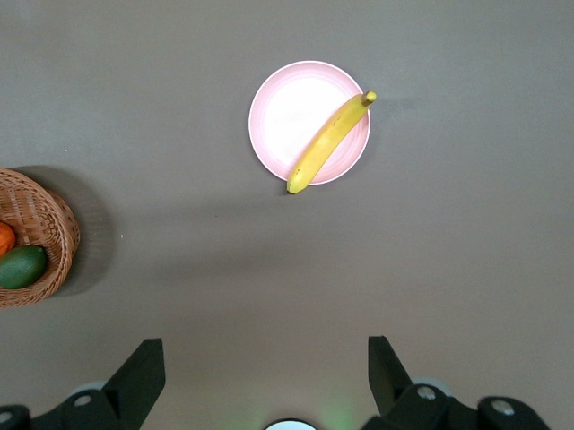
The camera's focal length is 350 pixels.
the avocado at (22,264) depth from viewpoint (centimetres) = 58.8
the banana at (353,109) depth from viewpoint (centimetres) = 51.7
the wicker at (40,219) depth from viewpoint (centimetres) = 60.7
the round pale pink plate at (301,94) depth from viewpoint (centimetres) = 56.0
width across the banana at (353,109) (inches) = 1.5
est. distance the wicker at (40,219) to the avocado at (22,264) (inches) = 3.2
